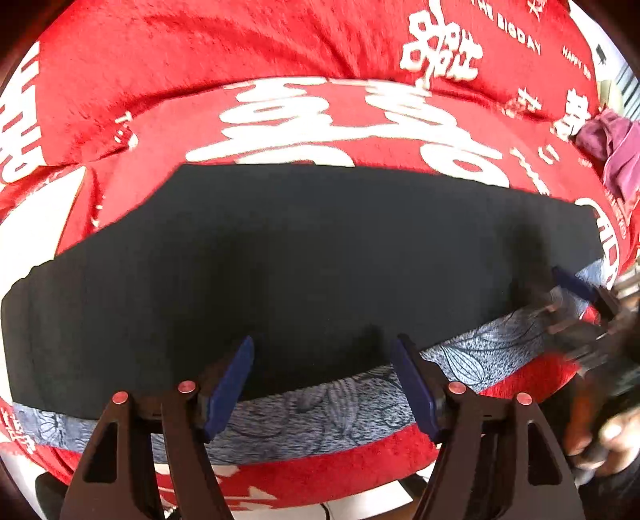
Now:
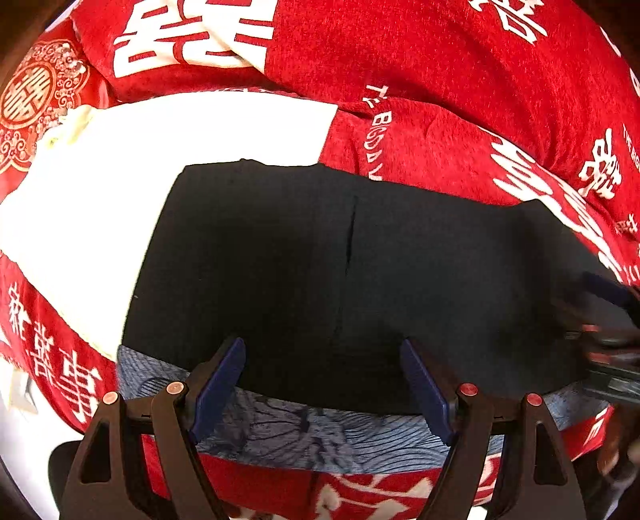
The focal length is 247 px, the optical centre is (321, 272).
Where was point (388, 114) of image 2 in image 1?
[134, 136]
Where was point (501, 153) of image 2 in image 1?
[247, 100]
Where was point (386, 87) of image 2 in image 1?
[128, 112]
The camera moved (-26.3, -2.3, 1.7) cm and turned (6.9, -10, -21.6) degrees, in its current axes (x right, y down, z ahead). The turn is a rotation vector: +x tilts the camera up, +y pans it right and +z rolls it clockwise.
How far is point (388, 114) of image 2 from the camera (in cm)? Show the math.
Same point in image 1: (134, 136)
Lens distortion: too large to triangulate
Depth by eye ≈ 32.0 cm
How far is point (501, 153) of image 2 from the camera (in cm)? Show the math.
Same point in image 1: (247, 100)
Lens distortion: too large to triangulate
Depth by eye ≈ 29.2 cm
